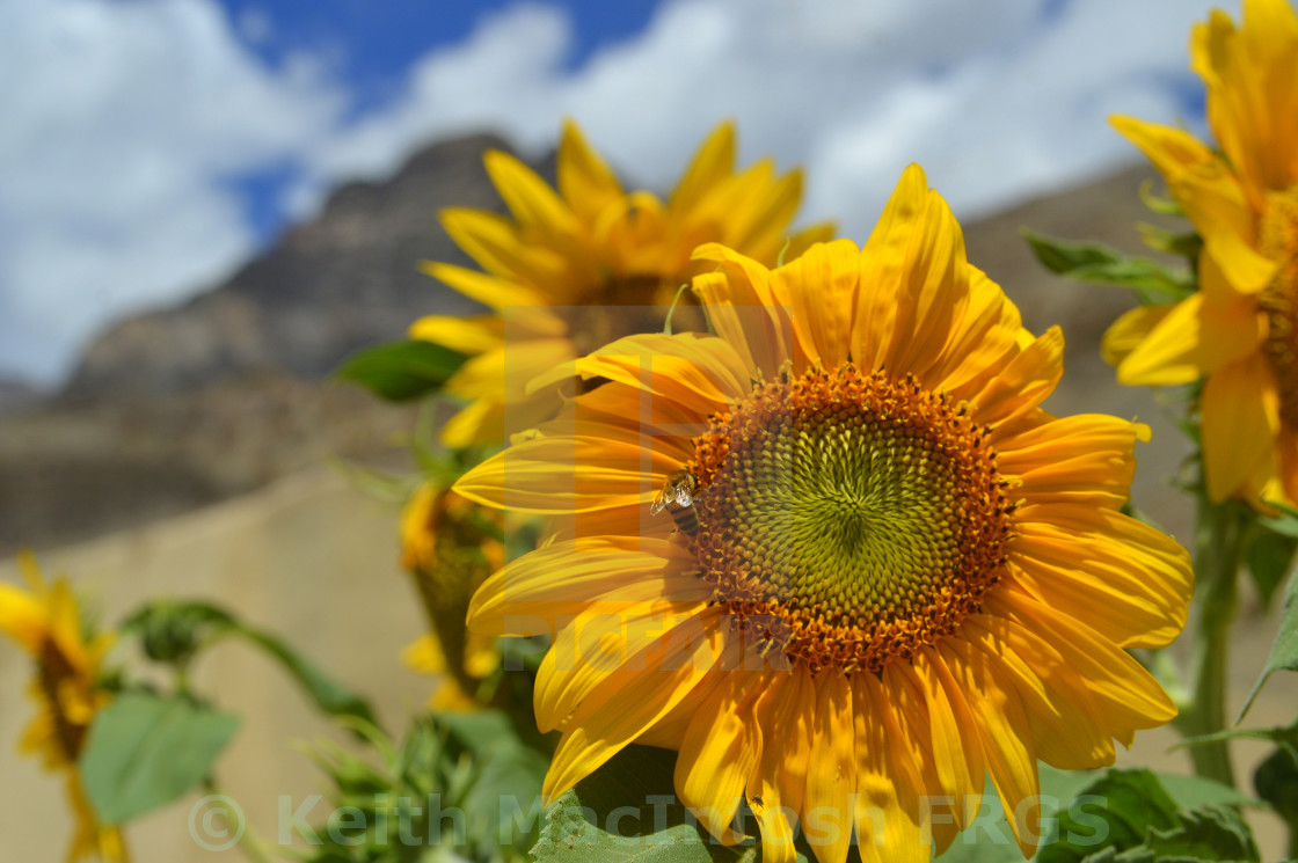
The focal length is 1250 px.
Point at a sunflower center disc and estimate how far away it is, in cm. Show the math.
Position in the image: (850, 516)
Opposite edges: (699, 484), (1003, 547)
Apparent span = sqrt((1003 - 699)^2 + (547 - 484)^2) = 310 px
Actual span ≈ 6.6 cm
Depth = focal length * actual span / apparent span = 1250 * 6.6 / 310 = 26.6 cm
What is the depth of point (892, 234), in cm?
26.2
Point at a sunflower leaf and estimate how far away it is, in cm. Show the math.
Position in the image: (1107, 267)
Opposite edges: (1023, 238), (1193, 290)
Apparent span = sqrt((1193 - 1023)^2 + (290 - 238)^2) = 178 px
Actual span ≈ 4.9 cm
Depth = focal length * actual span / apparent span = 1250 * 4.9 / 178 = 34.4 cm
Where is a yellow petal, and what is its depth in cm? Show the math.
Position in the image: (581, 583)
Opposite edges: (468, 606), (690, 560)
Apparent span = sqrt((690 - 468)^2 + (606 - 560)^2) = 227 px
Actual span ≈ 4.6 cm
Depth = focal length * actual span / apparent span = 1250 * 4.6 / 227 = 25.3 cm
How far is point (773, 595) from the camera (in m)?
0.266
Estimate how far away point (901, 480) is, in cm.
27.4
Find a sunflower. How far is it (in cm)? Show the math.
Position in the image: (590, 267)
Opposite edges: (410, 336), (768, 161)
Apparent span = sqrt((768 - 410)^2 + (336 - 161)^2) = 398 px
Actual span ≈ 14.2 cm
Depth = focal length * actual span / apparent span = 1250 * 14.2 / 398 = 44.6 cm
